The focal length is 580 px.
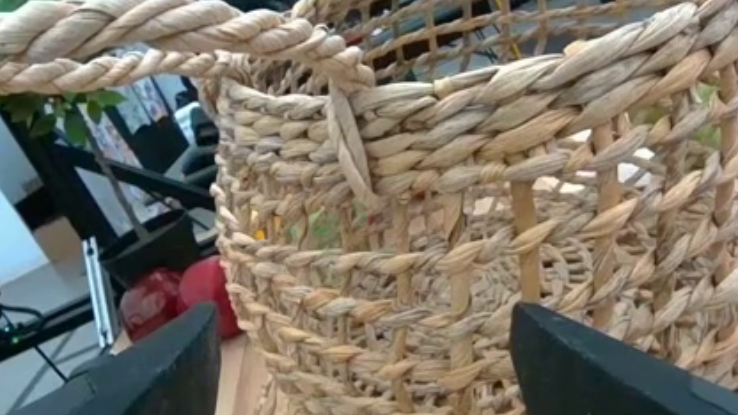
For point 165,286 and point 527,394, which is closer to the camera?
point 527,394

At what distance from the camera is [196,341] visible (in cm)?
8.6

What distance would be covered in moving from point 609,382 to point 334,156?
10.5cm

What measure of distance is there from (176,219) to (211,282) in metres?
0.182

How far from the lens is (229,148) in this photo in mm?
201

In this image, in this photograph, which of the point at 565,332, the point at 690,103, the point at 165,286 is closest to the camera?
the point at 565,332

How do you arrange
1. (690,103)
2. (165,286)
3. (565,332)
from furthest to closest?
1. (165,286)
2. (690,103)
3. (565,332)

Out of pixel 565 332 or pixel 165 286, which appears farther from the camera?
pixel 165 286

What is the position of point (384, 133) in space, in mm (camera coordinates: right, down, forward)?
(4, -20, 161)

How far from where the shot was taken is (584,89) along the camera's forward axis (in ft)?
0.487

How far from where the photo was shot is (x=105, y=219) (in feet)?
2.464

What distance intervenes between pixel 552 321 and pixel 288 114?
0.108 m

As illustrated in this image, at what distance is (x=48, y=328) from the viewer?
81.4 cm

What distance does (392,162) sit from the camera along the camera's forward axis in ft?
0.525

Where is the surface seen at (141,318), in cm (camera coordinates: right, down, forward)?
(-23.5, 11.4, 57.7)

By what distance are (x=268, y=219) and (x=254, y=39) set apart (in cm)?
6.8

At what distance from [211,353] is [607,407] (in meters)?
0.060

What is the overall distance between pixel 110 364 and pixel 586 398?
2.62 inches

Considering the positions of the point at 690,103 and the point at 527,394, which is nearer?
the point at 527,394

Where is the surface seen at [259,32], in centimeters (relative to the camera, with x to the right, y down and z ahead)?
(-2.7, -4.3, 14.3)

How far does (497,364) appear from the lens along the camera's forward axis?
180 mm

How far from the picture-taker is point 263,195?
0.194 meters

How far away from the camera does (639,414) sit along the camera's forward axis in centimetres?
7.3
